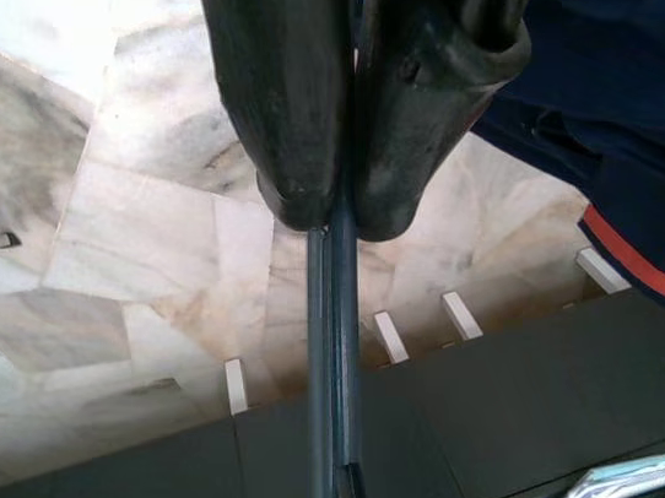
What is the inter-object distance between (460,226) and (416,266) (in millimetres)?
145

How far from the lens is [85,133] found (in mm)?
795

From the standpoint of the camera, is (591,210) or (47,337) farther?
(47,337)

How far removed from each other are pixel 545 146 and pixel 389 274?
0.89 meters

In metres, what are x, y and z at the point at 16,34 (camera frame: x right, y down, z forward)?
(-0.437, -0.296, 0.684)

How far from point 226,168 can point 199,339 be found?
47.5 centimetres

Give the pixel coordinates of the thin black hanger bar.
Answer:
(334, 369)

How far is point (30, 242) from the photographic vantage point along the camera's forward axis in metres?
0.89

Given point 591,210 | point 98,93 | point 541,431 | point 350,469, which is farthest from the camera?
point 541,431

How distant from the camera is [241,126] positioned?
69 mm

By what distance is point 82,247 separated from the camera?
36.47 inches

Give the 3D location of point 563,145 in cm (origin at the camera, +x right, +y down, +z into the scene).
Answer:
(15.3, -6.8, 32.9)

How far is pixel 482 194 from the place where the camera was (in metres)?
1.13

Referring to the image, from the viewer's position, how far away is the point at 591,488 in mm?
796

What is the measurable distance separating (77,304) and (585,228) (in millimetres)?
979

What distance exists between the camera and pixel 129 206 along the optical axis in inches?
35.39

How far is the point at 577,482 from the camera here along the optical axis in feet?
2.72

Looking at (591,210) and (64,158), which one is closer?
(591,210)
